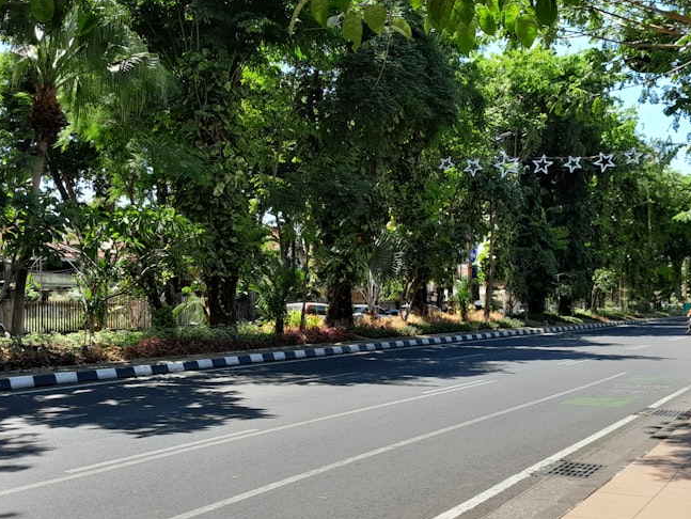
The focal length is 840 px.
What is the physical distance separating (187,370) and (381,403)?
673 cm

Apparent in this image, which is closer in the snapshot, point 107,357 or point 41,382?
point 41,382

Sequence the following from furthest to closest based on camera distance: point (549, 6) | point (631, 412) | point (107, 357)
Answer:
point (107, 357), point (631, 412), point (549, 6)

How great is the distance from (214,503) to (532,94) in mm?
33857

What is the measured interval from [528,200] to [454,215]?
677 centimetres

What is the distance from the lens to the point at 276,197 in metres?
23.7

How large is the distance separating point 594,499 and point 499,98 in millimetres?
32852

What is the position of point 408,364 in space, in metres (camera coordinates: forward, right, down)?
(18.73, 1.40, 2.35)

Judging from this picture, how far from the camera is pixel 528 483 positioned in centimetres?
729

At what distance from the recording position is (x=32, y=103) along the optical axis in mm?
18202

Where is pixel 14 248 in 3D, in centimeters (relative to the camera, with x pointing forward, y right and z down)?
(1631, -654, -22)

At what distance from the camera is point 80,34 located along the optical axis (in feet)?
13.0

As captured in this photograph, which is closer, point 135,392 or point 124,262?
point 135,392

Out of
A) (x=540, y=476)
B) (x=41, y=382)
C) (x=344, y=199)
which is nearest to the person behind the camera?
(x=540, y=476)

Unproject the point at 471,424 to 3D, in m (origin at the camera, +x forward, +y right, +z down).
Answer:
(10.29, 1.53, 2.02)

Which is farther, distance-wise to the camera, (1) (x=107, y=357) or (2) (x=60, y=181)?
(2) (x=60, y=181)

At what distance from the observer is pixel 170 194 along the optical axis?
22746mm

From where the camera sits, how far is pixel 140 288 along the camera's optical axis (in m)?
19.5

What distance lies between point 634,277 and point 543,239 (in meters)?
23.6

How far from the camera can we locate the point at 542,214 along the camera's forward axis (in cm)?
4235

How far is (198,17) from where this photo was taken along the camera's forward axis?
2090 centimetres

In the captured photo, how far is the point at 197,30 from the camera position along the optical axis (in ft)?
72.1

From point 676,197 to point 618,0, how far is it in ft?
166
